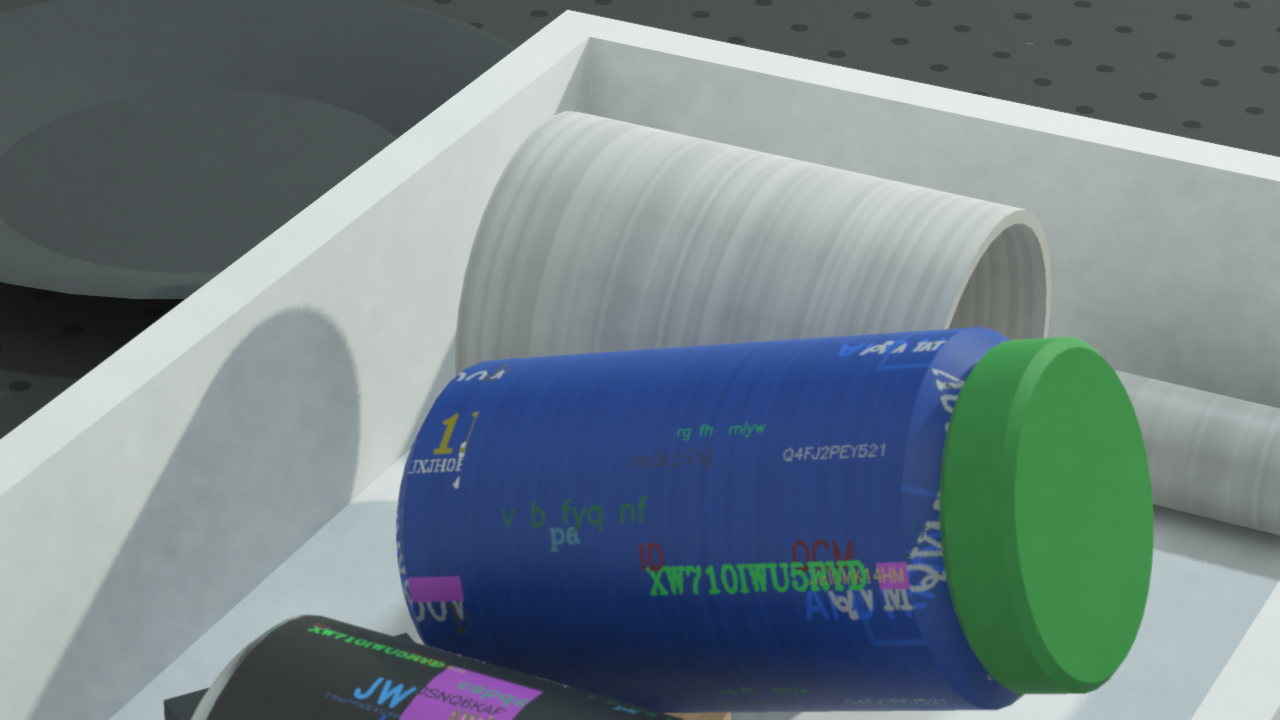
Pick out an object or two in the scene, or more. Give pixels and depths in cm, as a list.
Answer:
- jar (786, 522): 66.8 cm

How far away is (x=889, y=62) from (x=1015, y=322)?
287 millimetres

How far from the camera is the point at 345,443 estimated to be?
2.797 feet

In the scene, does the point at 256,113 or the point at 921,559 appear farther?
the point at 256,113

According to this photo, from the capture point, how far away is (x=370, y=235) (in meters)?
0.840

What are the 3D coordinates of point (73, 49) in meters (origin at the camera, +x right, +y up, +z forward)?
(-0.166, 0.091, 1.069)

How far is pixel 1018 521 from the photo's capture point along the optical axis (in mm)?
650

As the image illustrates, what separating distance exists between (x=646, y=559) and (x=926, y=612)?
2.23 inches

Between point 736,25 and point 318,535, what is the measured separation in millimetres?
329

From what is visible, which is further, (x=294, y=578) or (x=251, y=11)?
(x=251, y=11)

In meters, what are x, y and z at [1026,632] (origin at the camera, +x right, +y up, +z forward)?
(0.069, -0.049, 0.654)

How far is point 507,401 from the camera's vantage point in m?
0.713

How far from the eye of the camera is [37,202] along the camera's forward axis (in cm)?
99.8

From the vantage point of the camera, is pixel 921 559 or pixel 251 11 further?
pixel 251 11

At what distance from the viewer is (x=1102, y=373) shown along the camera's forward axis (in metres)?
0.686

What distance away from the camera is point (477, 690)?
2.162 feet

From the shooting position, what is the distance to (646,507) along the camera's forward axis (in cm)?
68.3

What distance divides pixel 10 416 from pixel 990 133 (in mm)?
250
